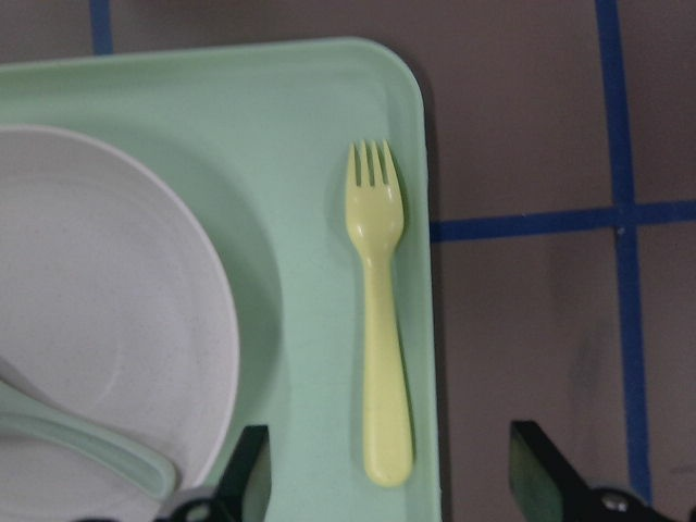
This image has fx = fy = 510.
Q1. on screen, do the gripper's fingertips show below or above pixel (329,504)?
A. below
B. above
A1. B.

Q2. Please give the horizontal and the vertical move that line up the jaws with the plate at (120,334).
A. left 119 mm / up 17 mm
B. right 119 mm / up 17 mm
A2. A.

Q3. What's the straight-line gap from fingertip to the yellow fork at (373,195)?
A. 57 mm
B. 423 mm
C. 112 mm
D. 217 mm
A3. C.

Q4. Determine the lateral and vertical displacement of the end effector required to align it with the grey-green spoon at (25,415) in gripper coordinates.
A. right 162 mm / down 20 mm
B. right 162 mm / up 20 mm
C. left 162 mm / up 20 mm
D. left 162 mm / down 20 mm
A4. D.

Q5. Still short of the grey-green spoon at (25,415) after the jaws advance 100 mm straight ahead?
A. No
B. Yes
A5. A.

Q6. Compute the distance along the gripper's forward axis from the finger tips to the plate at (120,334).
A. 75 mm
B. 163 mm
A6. A.

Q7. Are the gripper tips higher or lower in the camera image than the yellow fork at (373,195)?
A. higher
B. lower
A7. B.

